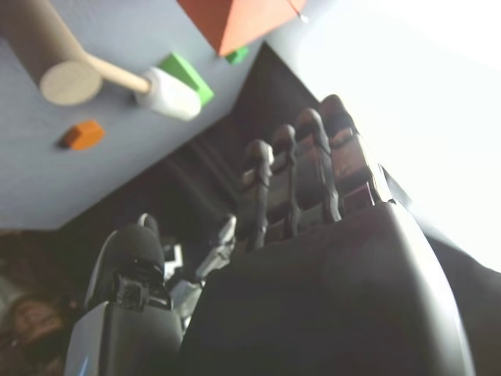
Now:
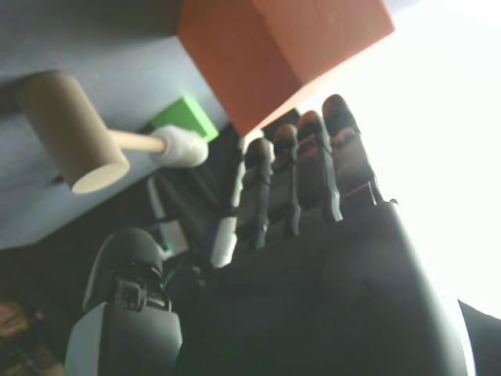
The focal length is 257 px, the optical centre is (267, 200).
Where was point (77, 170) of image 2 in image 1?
[40, 67]
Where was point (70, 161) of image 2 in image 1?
[34, 60]
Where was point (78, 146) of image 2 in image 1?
[41, 45]
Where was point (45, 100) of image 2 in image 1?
out of view
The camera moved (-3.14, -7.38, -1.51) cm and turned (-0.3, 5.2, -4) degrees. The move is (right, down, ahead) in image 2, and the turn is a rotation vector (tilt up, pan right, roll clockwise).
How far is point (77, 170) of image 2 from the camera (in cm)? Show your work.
Same point in image 1: (40, 67)
Lens distortion: too large to triangulate
Estimated depth ≈ 15.6 cm
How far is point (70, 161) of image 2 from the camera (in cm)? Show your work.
Same point in image 1: (34, 60)
Lens distortion: too large to triangulate
Estimated depth ≈ 15.5 cm
